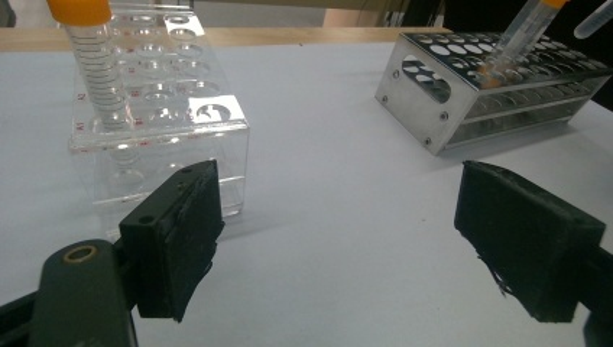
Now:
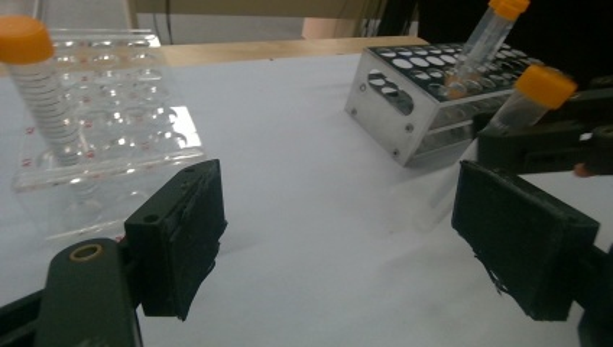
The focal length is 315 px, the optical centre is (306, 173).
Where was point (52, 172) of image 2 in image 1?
[103, 137]
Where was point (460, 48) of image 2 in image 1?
[498, 37]
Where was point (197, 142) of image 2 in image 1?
[240, 115]
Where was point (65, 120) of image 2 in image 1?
[113, 88]
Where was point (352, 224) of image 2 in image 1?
[383, 210]
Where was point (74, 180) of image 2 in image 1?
[122, 145]
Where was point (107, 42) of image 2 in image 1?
[147, 17]
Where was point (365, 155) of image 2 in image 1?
[395, 143]
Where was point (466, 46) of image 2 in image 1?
[504, 36]
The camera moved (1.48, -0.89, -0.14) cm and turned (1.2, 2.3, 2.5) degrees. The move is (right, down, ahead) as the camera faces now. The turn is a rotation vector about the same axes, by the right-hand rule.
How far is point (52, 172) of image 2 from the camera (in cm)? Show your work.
Match in image 1: (103, 137)
Lens distortion: small
Corrected for the turn = (103, 137) rotated by (-1.2, -2.3, -2.5) degrees = (84, 152)
Shift in x = 84 - 52 = 32 px
Pixels from centre = 84 - 306 = -222 px
Depth = (focal length · move right - pixels from centre · move ahead) / shift = (315 · 1.48 - (-222) · (-0.14)) / 32 = (466.2 - 31.08) / 32 = 435.12 / 32 = 13.6 cm
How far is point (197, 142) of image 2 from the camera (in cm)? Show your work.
Match in image 1: (240, 115)
Lens distortion: small
Corrected for the turn = (240, 115) rotated by (-1.2, -2.3, -2.5) degrees = (225, 125)
Shift in x = 225 - 197 = 28 px
Pixels from centre = 225 - 306 = -81 px
Depth = (focal length · move right - pixels from centre · move ahead) / shift = (315 · 1.48 - (-81) · (-0.14)) / 28 = (466.2 - 11.34) / 28 = 454.86 / 28 = 16.2 cm
